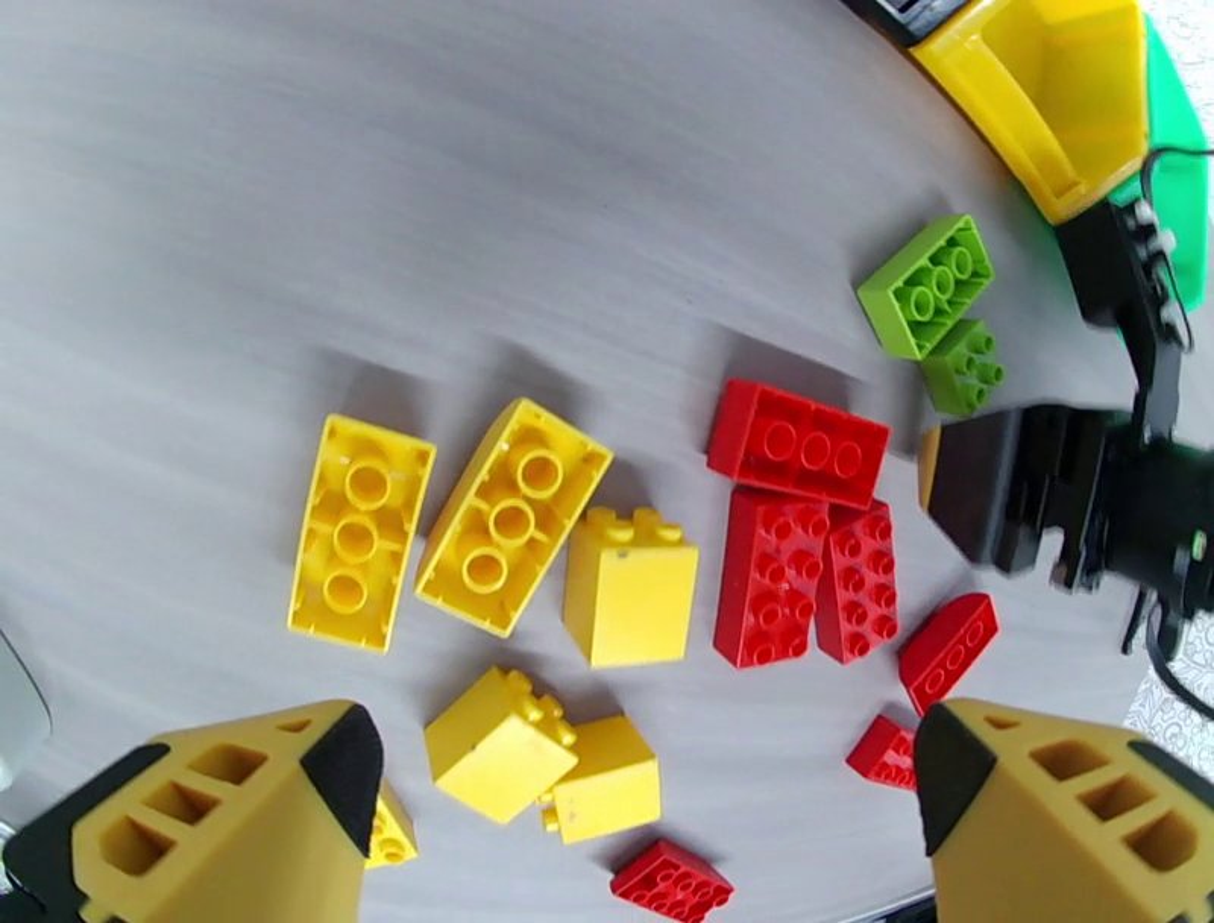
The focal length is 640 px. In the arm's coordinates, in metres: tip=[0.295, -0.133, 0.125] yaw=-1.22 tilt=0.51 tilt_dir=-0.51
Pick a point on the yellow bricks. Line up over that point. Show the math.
Yellow bricks: pixel (509, 516)
Going straight down, the gripper lands at: (498, 571)
Error right in the picture ~ 0.005 m
Error up in the picture ~ 0.014 m
Picture right, in the arm's axes = (cos(yaw), sin(yaw)) = (cos(-1.22), sin(-1.22)) = (0.344, -0.939)
Picture up, in the arm's axes = (-sin(yaw), cos(yaw)) = (0.939, 0.344)
Move = error right * picture right + error up * picture up = 0.005 * (0.344, -0.939) + 0.014 * (0.939, 0.344) = (0.015, 0.000) m
Goal = tip + move = (0.295, -0.133) + (0.015, 0.000) = (0.310, -0.133) m
Distance to move = sqrt(0.015**2 + 0.000**2) = 0.015 m
Lined up before the move (within 0.02 m)? 0.015 < 0.02, so yes
